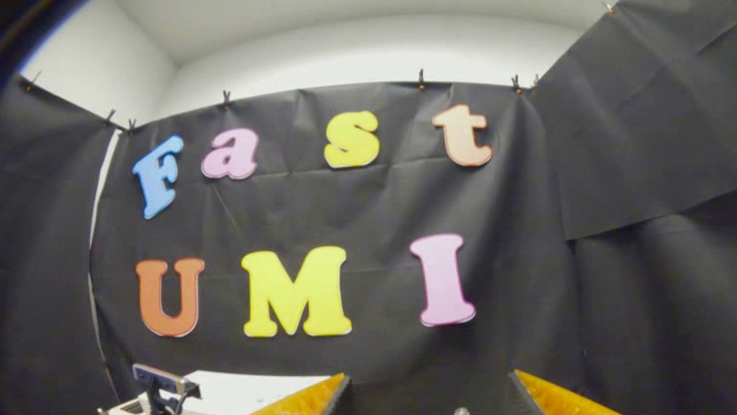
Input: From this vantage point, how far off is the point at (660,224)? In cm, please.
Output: 47.4 cm
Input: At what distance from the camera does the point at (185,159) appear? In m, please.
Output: 1.064 m
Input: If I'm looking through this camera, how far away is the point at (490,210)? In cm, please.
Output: 92.4 cm
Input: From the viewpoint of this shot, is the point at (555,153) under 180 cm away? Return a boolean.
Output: true
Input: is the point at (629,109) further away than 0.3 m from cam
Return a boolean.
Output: true
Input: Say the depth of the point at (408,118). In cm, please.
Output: 111.0 cm
